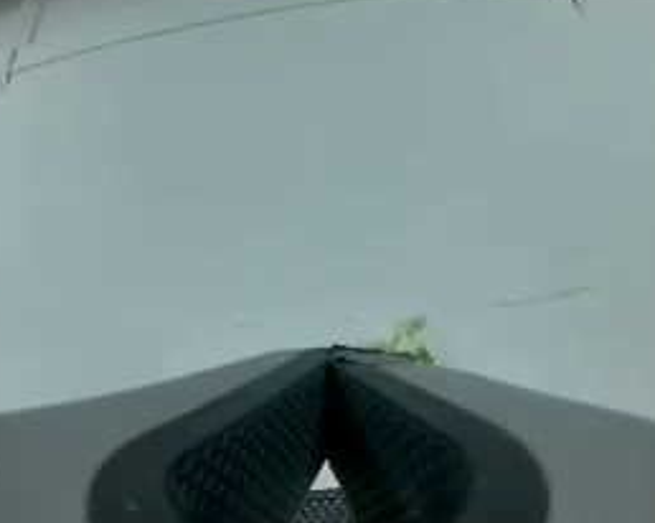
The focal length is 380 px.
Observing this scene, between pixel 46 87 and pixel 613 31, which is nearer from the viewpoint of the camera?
pixel 613 31

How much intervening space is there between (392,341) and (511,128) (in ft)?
2.50

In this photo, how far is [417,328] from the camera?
103.7 cm

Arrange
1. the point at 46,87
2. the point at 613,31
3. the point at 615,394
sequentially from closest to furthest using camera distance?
1. the point at 615,394
2. the point at 613,31
3. the point at 46,87

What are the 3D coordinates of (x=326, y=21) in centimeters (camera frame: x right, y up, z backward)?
(-0.4, 89.0, -124.5)

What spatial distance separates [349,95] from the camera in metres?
1.20

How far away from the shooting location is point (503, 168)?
3.599ft

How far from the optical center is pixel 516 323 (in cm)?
104.6

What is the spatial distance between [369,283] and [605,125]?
94.3 cm

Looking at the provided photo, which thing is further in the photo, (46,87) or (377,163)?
(46,87)

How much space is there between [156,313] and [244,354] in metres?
0.32

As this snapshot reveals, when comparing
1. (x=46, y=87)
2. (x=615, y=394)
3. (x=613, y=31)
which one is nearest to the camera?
(x=615, y=394)

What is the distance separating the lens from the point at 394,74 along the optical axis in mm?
1181

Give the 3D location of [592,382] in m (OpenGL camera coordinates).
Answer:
(0.743, -0.378, -0.993)

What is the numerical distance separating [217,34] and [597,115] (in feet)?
4.78

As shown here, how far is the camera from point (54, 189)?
52.01 inches

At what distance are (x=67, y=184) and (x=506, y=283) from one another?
1.59 metres

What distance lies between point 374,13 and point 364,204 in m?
0.75

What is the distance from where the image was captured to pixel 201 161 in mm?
1240

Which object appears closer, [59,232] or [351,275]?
[351,275]

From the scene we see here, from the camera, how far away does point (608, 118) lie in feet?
3.48

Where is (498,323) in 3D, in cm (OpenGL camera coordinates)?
(47.6, -18.8, -105.3)

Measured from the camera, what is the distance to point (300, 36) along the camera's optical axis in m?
1.25
